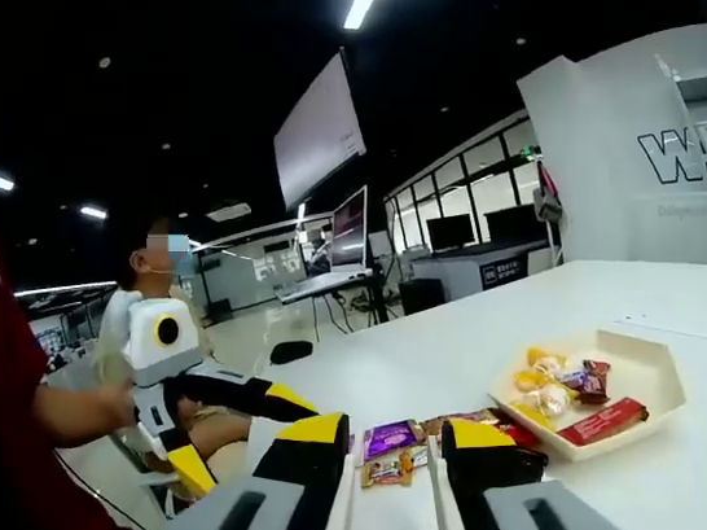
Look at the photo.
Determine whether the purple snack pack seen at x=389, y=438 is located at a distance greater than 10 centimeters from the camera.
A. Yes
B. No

A.

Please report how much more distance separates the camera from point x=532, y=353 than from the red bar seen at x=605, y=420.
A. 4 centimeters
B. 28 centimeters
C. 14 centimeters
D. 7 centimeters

C.

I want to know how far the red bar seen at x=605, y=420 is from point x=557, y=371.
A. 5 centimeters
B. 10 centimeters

B.

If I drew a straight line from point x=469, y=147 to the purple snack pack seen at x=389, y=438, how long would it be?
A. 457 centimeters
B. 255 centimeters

A.

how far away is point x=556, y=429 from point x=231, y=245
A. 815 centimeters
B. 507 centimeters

B.

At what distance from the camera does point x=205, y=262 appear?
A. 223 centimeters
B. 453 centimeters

B.

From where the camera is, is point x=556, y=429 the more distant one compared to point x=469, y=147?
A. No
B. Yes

A.

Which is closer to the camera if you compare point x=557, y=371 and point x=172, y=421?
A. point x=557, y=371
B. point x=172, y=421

B.

